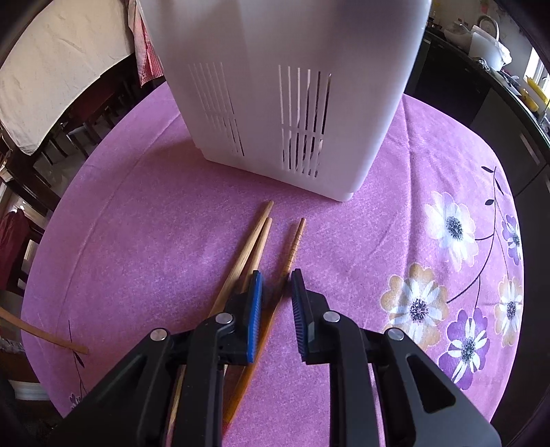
Q1. Estimate how far from the lens the point at column 414, row 295 is. Answer in a sentence.
A1. The depth at the point at column 414, row 295 is 4.6 in.

Q2. Order the point at column 258, row 386 and the point at column 224, row 338 by distance to the camera: which is closest? Answer in a sentence.
A2. When the point at column 258, row 386 and the point at column 224, row 338 are compared by distance to the camera, the closer is the point at column 224, row 338.

Q3. Next, the distance between the point at column 406, row 113 and the point at column 224, row 338. Answer in a sentence.
A3. The point at column 406, row 113 and the point at column 224, row 338 are 11.7 in apart.

Q4. Compared with the point at column 146, row 277, is the point at column 366, row 348 farther from the camera? Reply YES or NO.
A4. NO

Q5. How far away does the point at column 344, row 206 sit from the point where this was shot? Answer in a sentence.
A5. The distance between the lens and the point at column 344, row 206 is 5.9 in.

